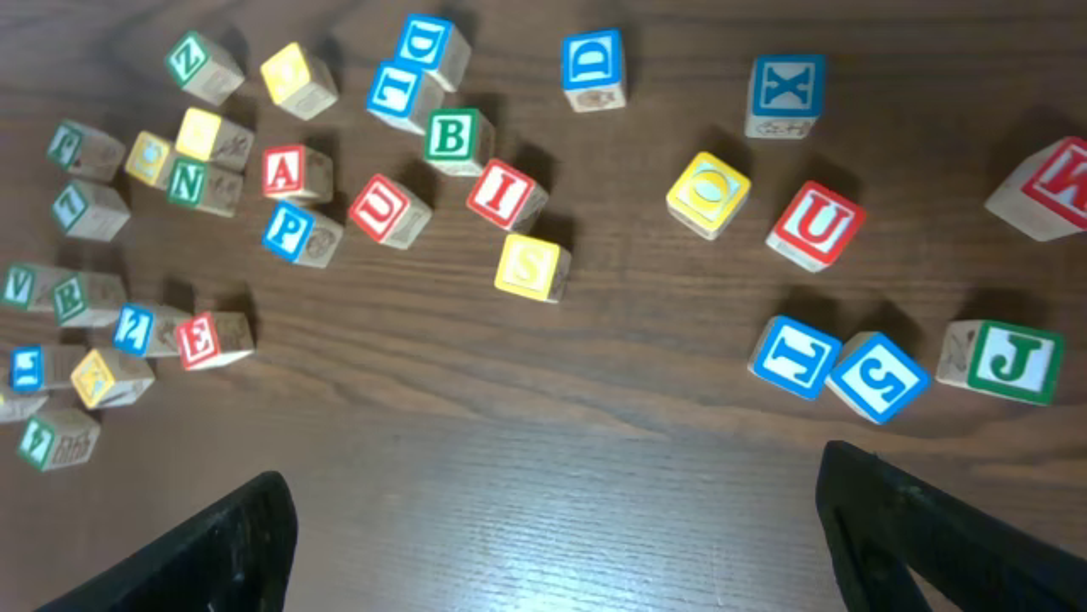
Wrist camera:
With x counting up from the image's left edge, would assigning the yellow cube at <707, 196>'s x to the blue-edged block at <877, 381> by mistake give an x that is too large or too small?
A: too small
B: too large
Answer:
A
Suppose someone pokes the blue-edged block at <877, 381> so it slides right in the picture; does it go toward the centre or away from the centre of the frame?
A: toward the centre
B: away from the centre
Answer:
B
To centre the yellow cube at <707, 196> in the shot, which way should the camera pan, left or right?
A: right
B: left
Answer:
A
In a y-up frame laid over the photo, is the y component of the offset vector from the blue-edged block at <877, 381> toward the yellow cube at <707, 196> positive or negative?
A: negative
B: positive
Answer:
B
